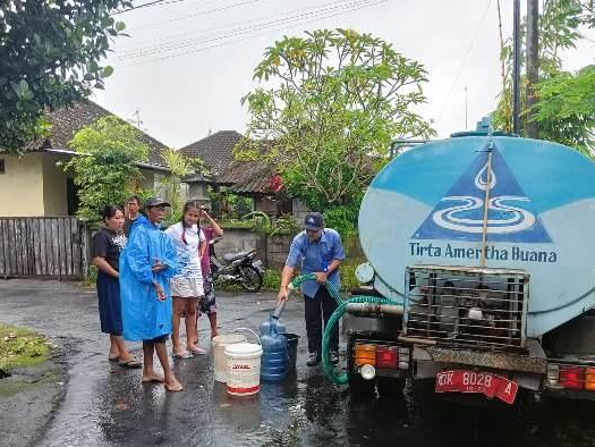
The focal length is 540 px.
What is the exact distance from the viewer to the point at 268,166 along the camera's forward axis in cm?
1314

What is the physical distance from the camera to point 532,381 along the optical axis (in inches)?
140

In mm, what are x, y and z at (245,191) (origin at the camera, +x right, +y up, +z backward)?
(-1917, 1189, -19774)

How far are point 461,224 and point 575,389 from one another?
138 cm

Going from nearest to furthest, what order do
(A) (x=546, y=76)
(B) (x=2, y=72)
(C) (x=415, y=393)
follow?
(B) (x=2, y=72), (C) (x=415, y=393), (A) (x=546, y=76)

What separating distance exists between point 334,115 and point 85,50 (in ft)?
23.7

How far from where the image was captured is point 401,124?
11391 mm

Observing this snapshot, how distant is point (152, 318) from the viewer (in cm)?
496

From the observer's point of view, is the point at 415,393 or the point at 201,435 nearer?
the point at 201,435

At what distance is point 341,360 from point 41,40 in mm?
4324

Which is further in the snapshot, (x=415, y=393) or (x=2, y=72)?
(x=415, y=393)

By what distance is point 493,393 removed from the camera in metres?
3.51

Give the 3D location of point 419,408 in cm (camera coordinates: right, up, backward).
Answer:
(109, -165, -474)

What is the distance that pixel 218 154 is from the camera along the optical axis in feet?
104

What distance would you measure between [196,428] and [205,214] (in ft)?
11.7

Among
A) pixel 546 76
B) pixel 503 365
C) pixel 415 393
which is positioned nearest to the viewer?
pixel 503 365

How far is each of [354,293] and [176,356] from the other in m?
2.38

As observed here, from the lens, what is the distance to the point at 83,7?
4.39 m

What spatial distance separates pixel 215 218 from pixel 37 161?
5.31 meters

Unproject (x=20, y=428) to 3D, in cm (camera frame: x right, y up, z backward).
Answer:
(-217, -160, -423)

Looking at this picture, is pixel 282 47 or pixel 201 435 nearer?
pixel 201 435

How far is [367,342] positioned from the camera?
4.28 m

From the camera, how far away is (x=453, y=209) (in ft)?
13.2
